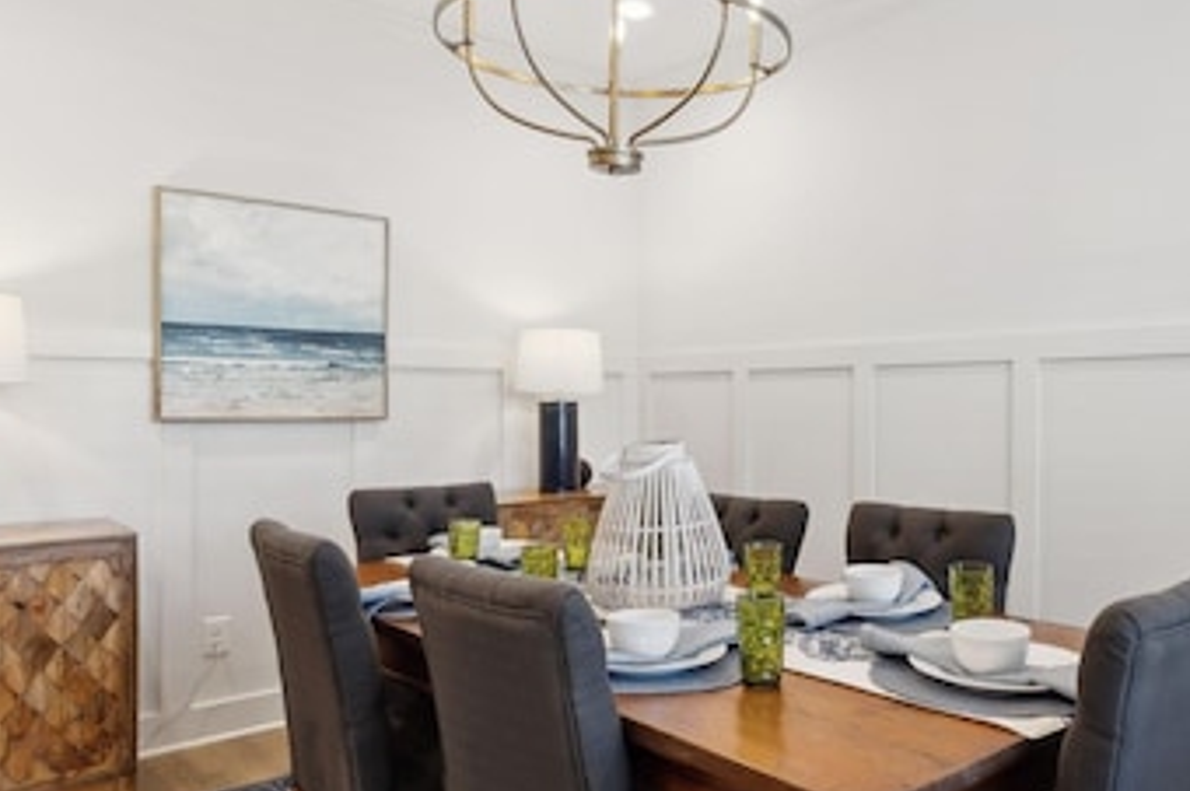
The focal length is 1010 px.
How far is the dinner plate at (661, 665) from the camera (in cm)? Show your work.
Edge pixels: (605, 663), (728, 652)
Actual size ≈ 21.0 cm
Size in pixels = √((728 - 605)² + (663 - 652)²) = 123 px
Depth = focal length × actual size / size in pixels = 1010 × 21.0 / 123 = 172.4 cm
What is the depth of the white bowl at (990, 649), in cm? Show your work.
Edge pixels: (948, 636), (1031, 636)
Actual size ≈ 13.9 cm
Size in pixels = 1031 - 948 = 83 px
Depth = focal length × actual size / size in pixels = 1010 × 13.9 / 83 = 169.1 cm
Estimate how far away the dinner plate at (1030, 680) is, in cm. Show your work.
Edge pixels: (908, 660), (1077, 673)
Actual size ≈ 27.8 cm
Size in pixels = √((1077 - 908)² + (673 - 660)²) = 169 px
Depth = focal length × actual size / size in pixels = 1010 × 27.8 / 169 = 166.1 cm
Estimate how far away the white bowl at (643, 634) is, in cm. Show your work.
Edge pixels: (605, 633), (680, 633)
Actual size ≈ 12.9 cm
Size in pixels = 680 - 605 = 75 px
Depth = focal length × actual size / size in pixels = 1010 × 12.9 / 75 = 173.7 cm
